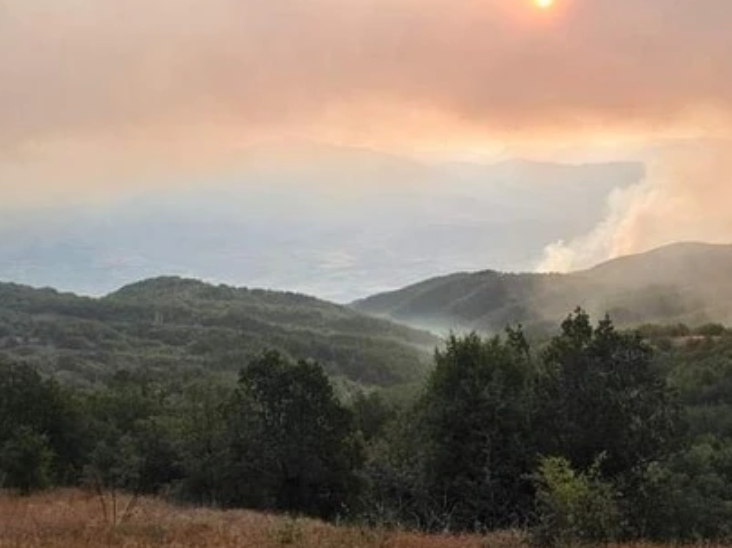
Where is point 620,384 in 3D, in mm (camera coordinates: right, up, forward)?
(10646, -4525, 31366)

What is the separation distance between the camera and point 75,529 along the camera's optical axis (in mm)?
15028

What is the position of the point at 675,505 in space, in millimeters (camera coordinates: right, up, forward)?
(13510, -9967, 33102)

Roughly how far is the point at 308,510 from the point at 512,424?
43.9 ft

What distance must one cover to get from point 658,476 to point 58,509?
20.1 metres

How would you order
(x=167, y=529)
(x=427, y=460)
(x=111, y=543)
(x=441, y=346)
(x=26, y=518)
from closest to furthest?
(x=111, y=543), (x=167, y=529), (x=26, y=518), (x=427, y=460), (x=441, y=346)

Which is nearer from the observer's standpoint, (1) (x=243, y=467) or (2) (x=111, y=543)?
(2) (x=111, y=543)

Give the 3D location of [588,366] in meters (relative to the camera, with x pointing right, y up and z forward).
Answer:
(9.44, -3.82, 31.91)

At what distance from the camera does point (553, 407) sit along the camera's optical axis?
3096cm

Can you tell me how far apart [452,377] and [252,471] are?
44.1ft

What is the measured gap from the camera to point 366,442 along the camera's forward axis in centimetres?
4614

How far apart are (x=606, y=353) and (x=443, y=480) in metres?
8.74

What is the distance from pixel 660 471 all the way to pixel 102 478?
3032 cm

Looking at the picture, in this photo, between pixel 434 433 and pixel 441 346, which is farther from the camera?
pixel 441 346

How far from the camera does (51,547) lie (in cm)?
1078

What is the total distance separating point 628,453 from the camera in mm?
29993

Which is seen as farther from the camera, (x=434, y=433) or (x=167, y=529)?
(x=434, y=433)

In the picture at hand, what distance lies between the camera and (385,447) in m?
35.9

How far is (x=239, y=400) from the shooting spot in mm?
42947

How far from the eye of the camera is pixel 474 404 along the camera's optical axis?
103ft

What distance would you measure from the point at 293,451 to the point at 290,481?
5.31 feet

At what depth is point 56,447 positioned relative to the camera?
51.1 m

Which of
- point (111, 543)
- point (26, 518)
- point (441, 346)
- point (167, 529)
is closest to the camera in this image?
point (111, 543)
